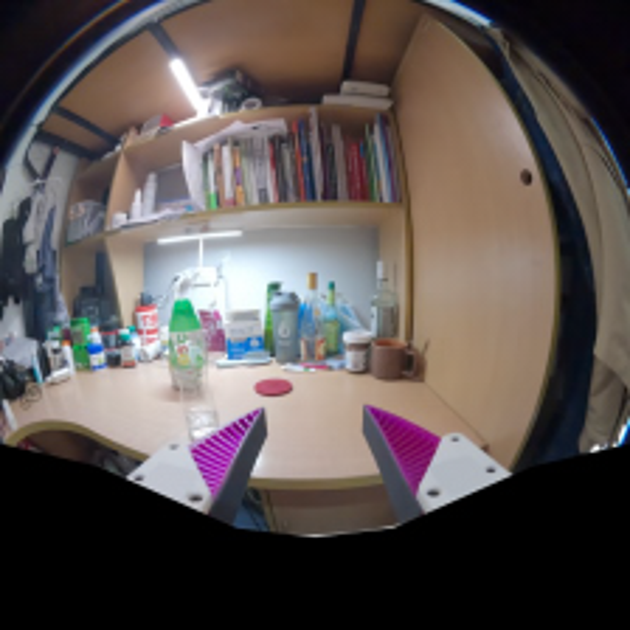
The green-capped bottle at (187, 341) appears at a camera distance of 0.315 meters.
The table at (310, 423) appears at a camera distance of 0.415 meters.
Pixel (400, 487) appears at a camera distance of 0.072 meters.
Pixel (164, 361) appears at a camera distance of 0.717 meters.
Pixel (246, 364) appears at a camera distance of 0.721 meters.
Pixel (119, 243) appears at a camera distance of 0.666 meters.
